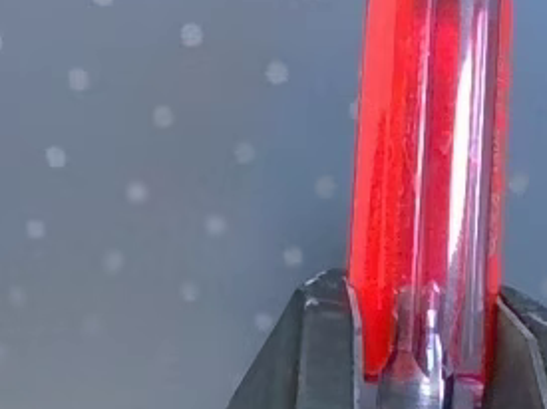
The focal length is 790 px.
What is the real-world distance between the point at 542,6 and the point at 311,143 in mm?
71

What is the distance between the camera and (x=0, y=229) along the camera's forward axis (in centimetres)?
24.7

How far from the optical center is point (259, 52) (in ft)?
0.70

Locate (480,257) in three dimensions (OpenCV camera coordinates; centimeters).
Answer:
(3.1, 0.8, 11.6)

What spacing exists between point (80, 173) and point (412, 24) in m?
0.14

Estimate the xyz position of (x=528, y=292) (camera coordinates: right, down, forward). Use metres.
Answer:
(0.076, 0.027, 0.227)

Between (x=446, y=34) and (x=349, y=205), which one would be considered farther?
(x=349, y=205)

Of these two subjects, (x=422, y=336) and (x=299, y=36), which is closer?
(x=422, y=336)

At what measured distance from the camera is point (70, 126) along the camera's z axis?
0.23 meters

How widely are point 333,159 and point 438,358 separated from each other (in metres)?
0.12

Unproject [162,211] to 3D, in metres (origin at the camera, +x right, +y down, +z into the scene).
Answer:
(-0.032, 0.003, 0.236)

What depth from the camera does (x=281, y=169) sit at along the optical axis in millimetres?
225

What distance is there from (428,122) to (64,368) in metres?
0.18

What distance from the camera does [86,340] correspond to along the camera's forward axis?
0.842ft

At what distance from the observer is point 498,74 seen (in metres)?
0.12

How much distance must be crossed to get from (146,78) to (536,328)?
146mm

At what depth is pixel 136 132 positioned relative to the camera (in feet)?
0.75

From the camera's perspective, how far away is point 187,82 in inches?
8.67

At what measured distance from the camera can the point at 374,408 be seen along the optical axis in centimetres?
11.2

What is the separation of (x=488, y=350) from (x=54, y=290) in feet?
0.56

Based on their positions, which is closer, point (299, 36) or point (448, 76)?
point (448, 76)
